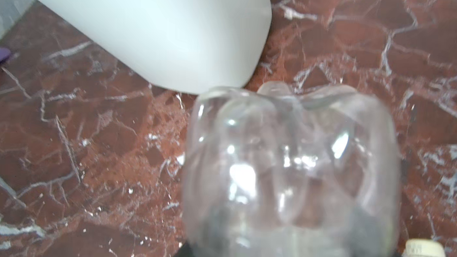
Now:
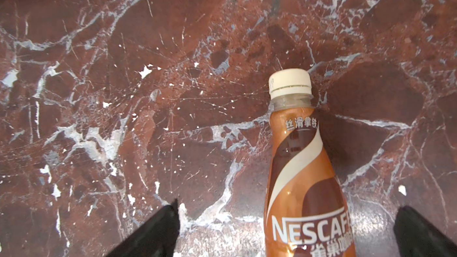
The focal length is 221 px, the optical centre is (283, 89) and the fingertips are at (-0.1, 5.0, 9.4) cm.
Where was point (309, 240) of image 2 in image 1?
out of view
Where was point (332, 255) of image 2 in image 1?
out of view
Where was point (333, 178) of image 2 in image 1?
out of view
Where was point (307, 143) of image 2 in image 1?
out of view
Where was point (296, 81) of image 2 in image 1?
[435, 254]
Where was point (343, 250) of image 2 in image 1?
out of view
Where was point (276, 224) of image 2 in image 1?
out of view
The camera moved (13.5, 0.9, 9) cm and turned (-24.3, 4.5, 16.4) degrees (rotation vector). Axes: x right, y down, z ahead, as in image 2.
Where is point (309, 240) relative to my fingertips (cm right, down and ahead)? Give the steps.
In image 1: out of view, so can't triangulate
Depth ≈ 12.2 cm
Right of the camera ≈ 1.4 cm
Down from the camera ≈ 7.8 cm
Offset = (right, down, depth) − fingertips = (1.4, 7.8, 12.2) − (-0.1, 5.0, 9.4) = (1.5, 2.8, 2.8) cm
Between the fingers? no
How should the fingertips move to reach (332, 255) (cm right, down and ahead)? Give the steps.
In image 1: out of view, so can't triangulate
Depth ≈ 12.3 cm
Right of the camera ≈ 2.8 cm
Down from the camera ≈ 8.7 cm
Offset = (right, down, depth) − fingertips = (2.8, 8.7, 12.3) − (-0.1, 5.0, 9.4) = (2.9, 3.7, 2.9) cm
Between the fingers? no
